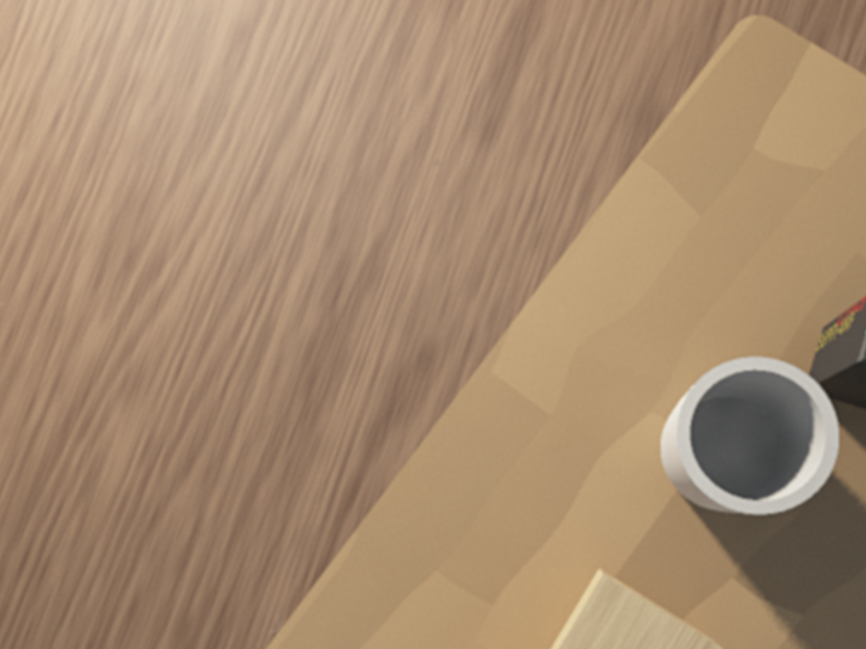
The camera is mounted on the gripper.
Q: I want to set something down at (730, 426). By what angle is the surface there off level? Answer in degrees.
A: Approx. 0 degrees.
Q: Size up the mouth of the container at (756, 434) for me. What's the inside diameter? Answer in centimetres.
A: Approx. 3 cm.
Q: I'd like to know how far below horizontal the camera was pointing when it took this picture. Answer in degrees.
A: Approx. 75 degrees.
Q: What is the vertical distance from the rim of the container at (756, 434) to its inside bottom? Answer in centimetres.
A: Approx. 5 cm.
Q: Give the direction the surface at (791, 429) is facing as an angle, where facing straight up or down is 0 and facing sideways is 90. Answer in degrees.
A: Approx. 88 degrees.
